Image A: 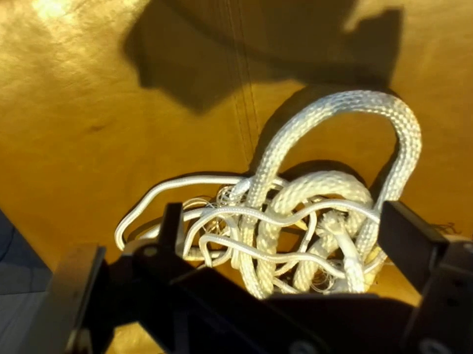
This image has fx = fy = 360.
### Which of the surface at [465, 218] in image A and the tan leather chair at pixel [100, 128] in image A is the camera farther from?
The surface at [465, 218] in image A

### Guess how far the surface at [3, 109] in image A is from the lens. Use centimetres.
25 centimetres

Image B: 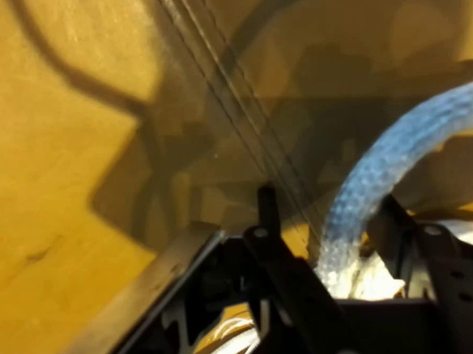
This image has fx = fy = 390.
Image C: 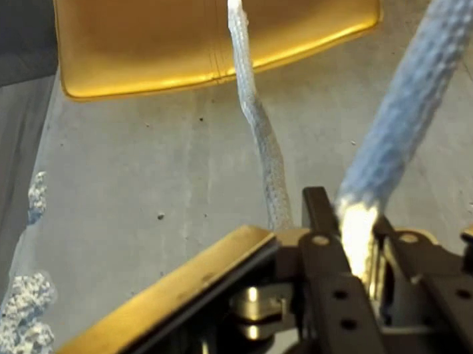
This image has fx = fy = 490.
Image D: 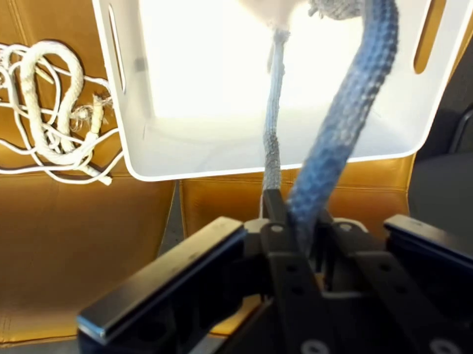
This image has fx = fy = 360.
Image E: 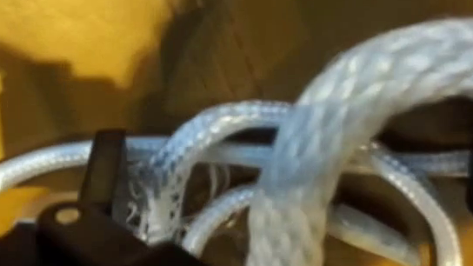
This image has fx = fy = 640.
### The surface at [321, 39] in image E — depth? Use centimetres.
15 centimetres

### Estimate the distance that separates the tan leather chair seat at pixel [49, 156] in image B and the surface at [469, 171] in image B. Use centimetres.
16 centimetres

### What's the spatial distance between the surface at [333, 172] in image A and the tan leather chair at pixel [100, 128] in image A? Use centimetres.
17 centimetres

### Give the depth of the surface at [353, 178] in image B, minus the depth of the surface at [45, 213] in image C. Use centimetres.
-49 centimetres

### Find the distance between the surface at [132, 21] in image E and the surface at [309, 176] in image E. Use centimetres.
5 centimetres

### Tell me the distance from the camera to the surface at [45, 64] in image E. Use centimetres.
15 centimetres

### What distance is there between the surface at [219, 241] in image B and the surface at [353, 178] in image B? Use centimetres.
6 centimetres

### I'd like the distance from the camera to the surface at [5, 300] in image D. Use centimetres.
47 centimetres

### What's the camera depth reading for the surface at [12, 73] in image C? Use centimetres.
176 centimetres

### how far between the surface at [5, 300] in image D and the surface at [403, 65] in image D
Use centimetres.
62 centimetres

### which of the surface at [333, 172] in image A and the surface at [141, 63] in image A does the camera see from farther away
The surface at [333, 172] in image A

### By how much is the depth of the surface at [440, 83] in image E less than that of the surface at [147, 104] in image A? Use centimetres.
11 centimetres

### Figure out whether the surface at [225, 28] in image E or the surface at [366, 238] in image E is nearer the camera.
The surface at [225, 28] in image E

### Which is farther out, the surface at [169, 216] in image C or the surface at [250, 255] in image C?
The surface at [169, 216] in image C

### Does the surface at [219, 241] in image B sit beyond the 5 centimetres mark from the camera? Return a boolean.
True

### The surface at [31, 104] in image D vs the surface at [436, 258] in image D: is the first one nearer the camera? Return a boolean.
False

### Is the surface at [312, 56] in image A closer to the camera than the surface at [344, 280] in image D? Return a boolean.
False

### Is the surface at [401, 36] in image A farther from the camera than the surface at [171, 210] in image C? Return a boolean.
False

